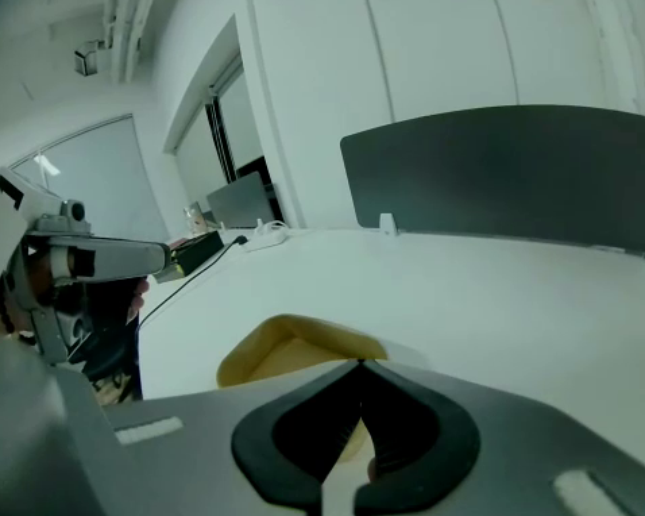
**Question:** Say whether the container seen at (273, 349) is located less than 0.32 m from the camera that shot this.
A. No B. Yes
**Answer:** B. Yes

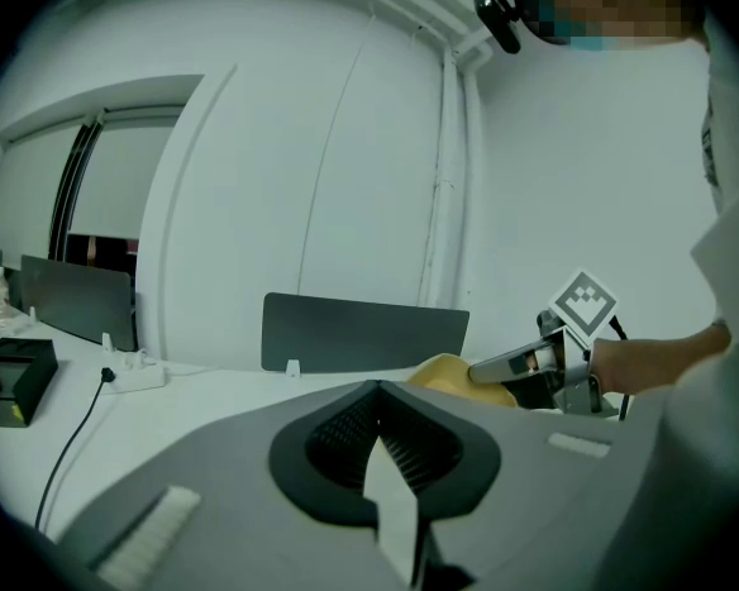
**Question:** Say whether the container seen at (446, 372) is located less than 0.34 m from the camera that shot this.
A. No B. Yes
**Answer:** B. Yes

